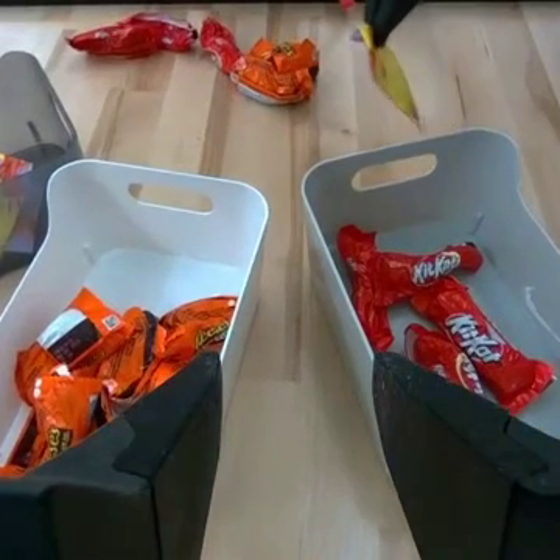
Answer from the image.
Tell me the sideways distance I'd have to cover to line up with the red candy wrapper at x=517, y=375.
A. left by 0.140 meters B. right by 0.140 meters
B.
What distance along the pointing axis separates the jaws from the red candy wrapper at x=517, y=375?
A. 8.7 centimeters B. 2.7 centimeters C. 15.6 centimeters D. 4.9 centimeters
C.
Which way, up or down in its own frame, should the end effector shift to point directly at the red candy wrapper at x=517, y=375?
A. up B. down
B.
